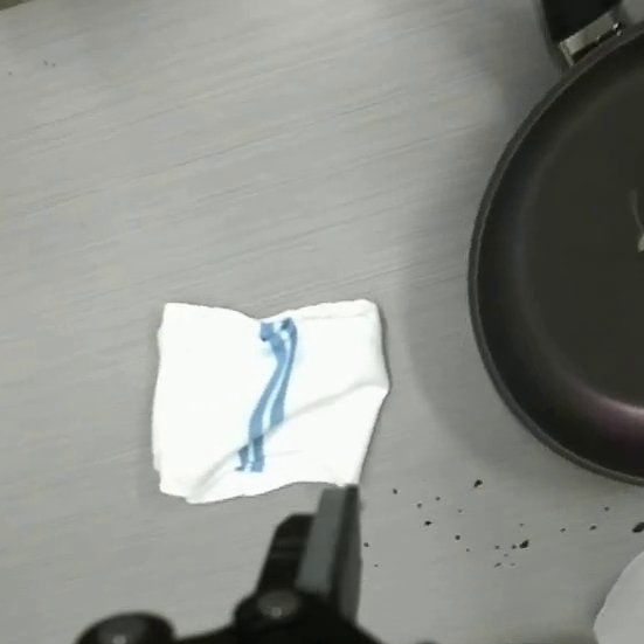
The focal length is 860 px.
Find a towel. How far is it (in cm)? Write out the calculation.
Location: (270, 389)
Edges: (154, 403), (384, 399)
Span in the image = √((384 − 154)² + (403 − 399)²) = 230 px
Real span ≈ 16.6 cm
Distance = focal length × real span / span in the image = 860 × 16.6 / 230 = 62.1 cm
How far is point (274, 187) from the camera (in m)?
0.55
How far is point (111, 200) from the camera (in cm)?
55.3
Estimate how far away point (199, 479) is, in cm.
65.0
